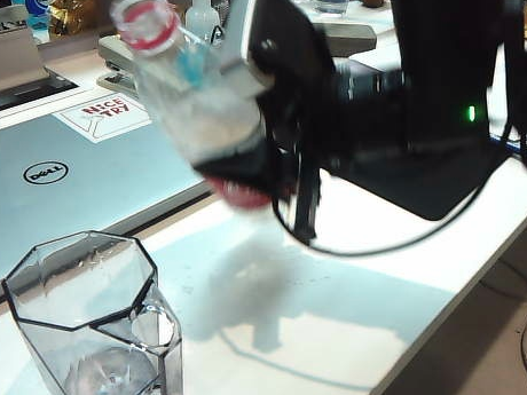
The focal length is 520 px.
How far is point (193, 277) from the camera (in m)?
0.44
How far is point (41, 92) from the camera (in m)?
0.69
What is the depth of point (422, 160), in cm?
33.1
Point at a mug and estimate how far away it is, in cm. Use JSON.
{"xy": [101, 324], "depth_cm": 26.8}
